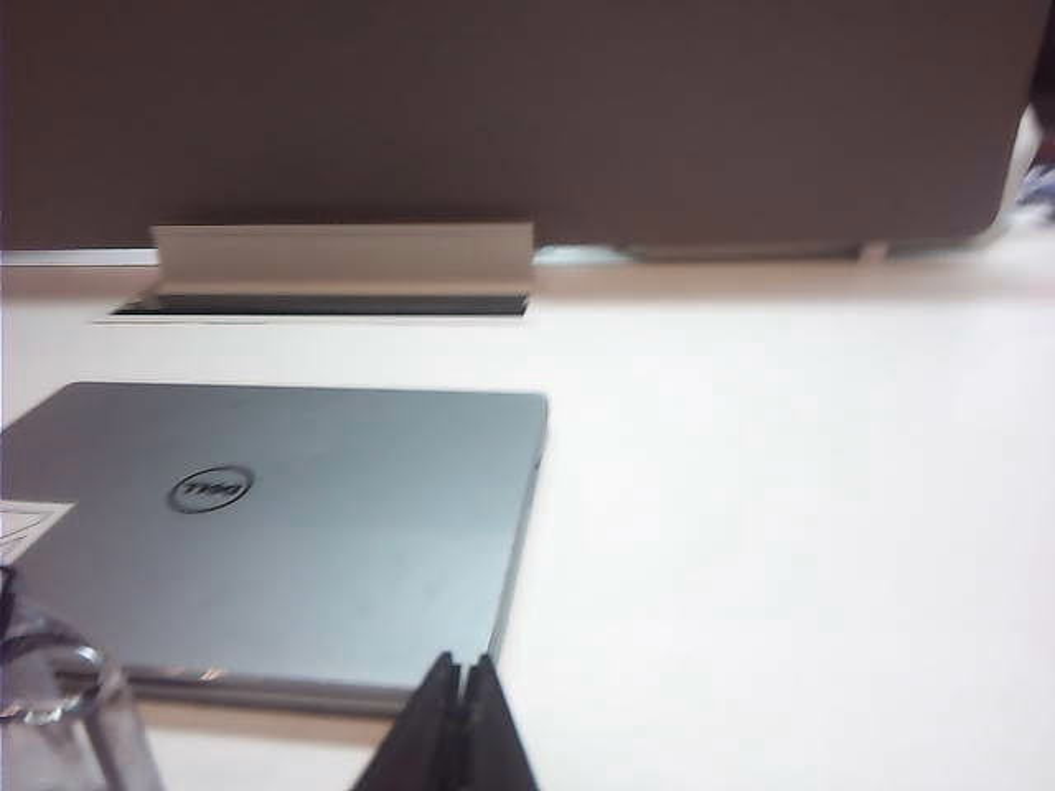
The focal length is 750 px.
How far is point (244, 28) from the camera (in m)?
0.65
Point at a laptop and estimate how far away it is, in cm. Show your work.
Location: (315, 528)
Edge pixels: (42, 538), (520, 550)
Span in pixels = √((520 - 42)² + (550 - 538)²) = 478 px
True span ≈ 22.6 cm
Depth = focal length × true span / span in pixels = 750 × 22.6 / 478 = 35.5 cm
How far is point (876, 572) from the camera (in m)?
0.34
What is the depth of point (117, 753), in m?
0.20
